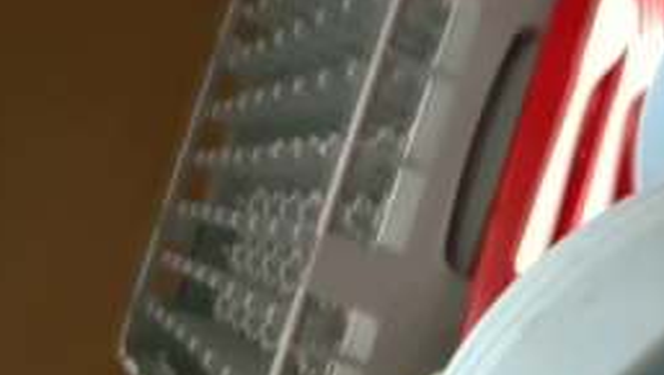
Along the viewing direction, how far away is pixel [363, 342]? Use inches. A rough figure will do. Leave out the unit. 18
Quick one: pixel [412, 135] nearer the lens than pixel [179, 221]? Yep
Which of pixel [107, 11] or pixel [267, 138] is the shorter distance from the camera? pixel [267, 138]
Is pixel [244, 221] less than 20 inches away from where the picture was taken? Nope
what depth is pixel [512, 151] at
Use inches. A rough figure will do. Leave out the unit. 19
